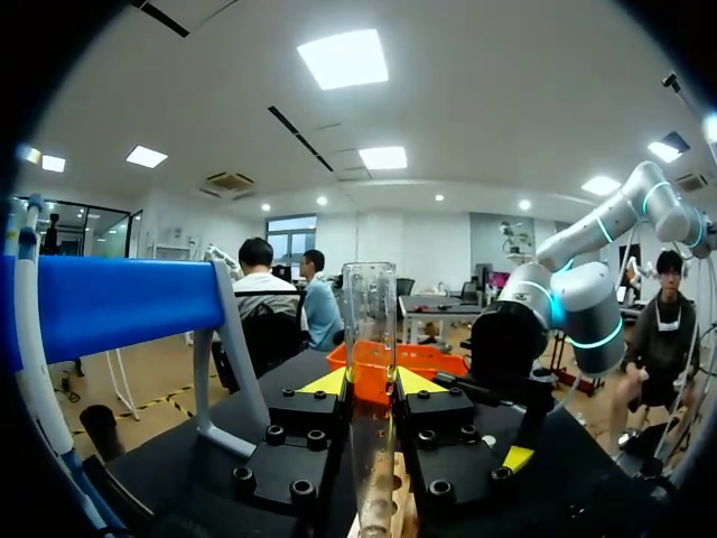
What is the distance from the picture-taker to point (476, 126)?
201.9cm

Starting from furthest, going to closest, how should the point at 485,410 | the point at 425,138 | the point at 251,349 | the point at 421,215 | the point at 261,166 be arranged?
the point at 421,215
the point at 261,166
the point at 425,138
the point at 251,349
the point at 485,410

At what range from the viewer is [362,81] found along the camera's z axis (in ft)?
4.69

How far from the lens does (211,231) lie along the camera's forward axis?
4276 millimetres

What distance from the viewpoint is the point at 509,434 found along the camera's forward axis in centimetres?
29.2

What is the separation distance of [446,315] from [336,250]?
4158 millimetres

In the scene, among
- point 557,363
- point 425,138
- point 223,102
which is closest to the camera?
point 223,102

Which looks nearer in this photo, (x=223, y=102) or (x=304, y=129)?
(x=223, y=102)

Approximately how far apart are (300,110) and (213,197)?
3.18m

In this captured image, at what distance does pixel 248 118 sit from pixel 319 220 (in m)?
3.72

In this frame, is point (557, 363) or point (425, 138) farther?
point (425, 138)

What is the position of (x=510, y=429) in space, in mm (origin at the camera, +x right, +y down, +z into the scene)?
(245, 261, 303)

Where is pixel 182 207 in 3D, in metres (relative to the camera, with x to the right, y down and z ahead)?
(-3.716, -1.439, 3.442)

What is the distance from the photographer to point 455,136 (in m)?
2.31

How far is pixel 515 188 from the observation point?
11.118 feet

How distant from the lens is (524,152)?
2293 mm

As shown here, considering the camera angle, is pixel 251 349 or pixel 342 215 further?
pixel 342 215

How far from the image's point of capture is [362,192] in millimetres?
4227

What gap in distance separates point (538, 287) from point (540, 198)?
470.0 cm

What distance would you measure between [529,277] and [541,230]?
6.03m

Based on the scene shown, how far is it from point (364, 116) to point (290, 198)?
2883 millimetres

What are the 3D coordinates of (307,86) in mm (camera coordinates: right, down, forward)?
(-554, -1709, 1525)

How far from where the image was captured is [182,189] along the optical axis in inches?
128.83
